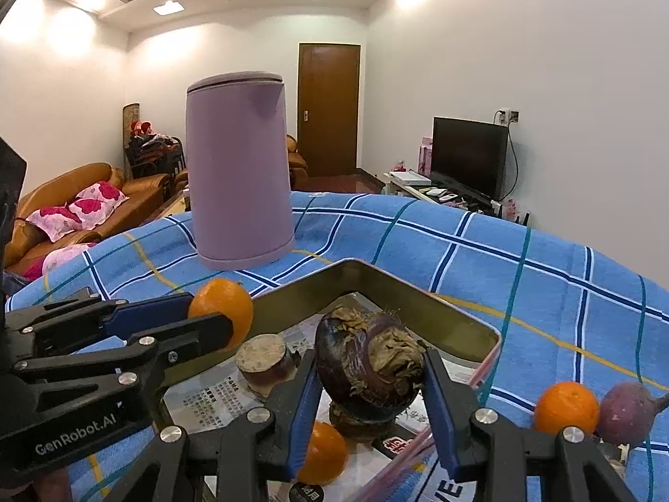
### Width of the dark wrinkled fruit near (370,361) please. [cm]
3.7 cm wide.

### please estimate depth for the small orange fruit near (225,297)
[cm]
14.5 cm from the camera.

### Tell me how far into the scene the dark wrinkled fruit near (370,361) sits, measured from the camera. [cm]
Approximately 9.6 cm.

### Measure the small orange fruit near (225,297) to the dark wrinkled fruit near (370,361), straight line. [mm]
Estimated: 92 mm.

